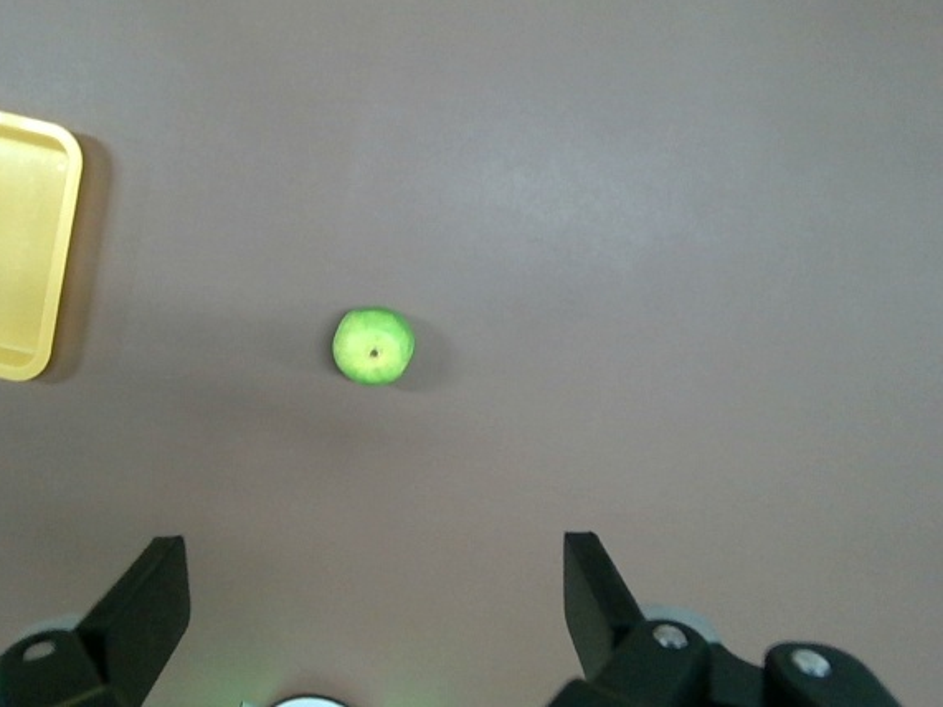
<question>Find the true width of the apple @ <375, 336>.</question>
<answer>7.7 centimeters</answer>
<question>Looking at this photo, what's the depth of the apple @ <375, 336>?</question>
<answer>59.9 centimeters</answer>
